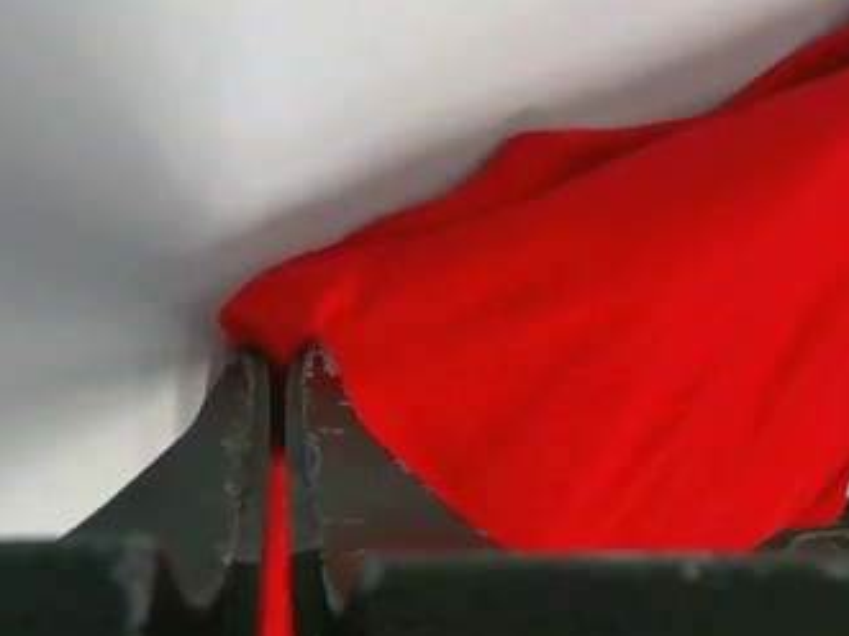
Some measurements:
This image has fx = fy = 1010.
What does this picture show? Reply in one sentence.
A dark, scuffed gripper is pinching a corner of a piece of red fabric in front of a pale surface.
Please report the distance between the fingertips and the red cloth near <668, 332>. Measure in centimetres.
8.5 cm.
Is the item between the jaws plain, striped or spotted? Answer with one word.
Plain
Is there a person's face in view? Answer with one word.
No
